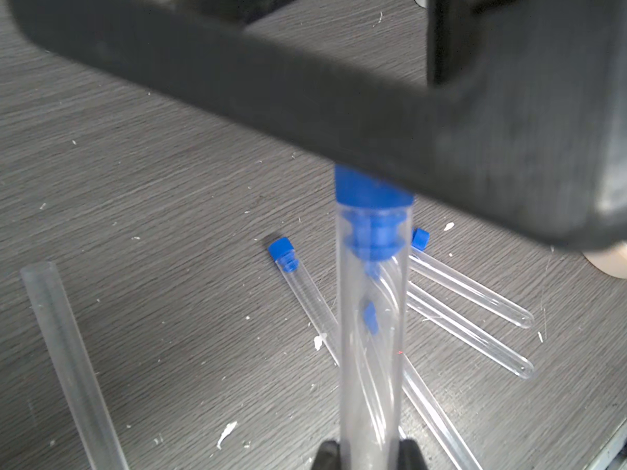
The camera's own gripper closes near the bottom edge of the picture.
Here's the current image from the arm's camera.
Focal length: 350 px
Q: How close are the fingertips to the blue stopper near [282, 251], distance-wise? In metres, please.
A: Roughly 0.158 m
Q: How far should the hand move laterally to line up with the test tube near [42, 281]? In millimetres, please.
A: Left 178 mm
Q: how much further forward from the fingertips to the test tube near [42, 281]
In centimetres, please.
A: Roughly 10.9 cm
